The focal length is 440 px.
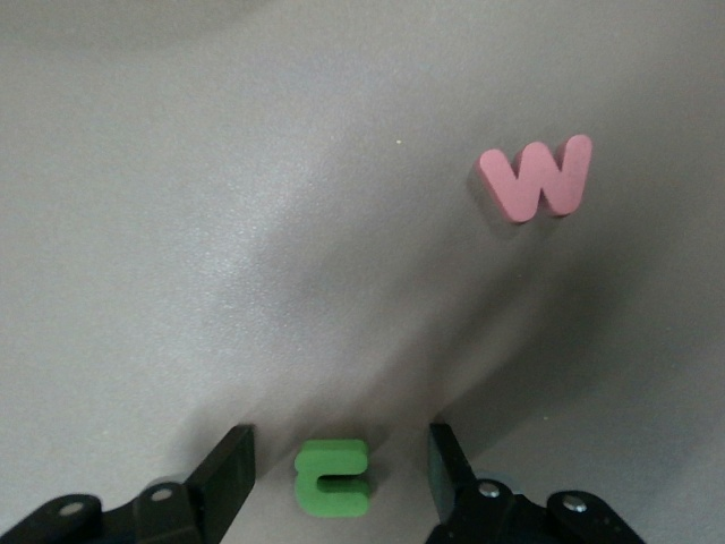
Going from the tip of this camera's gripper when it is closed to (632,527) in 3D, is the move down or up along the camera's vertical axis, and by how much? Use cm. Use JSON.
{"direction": "down", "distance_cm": 2.6}

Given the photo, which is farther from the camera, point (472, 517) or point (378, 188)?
point (378, 188)

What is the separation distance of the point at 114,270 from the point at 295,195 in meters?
0.066

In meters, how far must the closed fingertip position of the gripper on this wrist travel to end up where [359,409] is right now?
0.023

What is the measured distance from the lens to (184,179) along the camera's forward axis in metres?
0.146

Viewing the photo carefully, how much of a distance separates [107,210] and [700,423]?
0.216 m

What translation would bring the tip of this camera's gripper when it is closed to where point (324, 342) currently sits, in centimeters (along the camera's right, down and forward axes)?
(-0.4, -4.0, -1.5)

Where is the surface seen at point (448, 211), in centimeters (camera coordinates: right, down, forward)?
(2.7, -2.2, 14.7)

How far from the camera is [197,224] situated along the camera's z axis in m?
0.147

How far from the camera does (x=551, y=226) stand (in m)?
0.148

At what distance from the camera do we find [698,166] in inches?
5.75

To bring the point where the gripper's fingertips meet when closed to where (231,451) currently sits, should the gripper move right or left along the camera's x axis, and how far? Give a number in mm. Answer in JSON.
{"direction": "left", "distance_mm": 32}

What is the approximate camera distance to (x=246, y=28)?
143 millimetres

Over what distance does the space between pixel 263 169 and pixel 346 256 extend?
4.0 centimetres

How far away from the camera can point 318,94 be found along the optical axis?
0.475 feet

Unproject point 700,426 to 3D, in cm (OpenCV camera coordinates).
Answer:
(11.6, 5.2, 15.1)

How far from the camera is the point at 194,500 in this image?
116mm

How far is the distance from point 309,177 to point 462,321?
71 millimetres

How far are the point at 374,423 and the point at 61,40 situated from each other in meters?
0.164

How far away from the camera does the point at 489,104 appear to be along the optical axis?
14.5 cm

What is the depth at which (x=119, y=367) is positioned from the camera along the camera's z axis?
14.9 centimetres

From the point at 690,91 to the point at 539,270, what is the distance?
0.256ft

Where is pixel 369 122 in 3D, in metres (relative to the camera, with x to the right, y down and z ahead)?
(0.001, -0.051, 0.145)
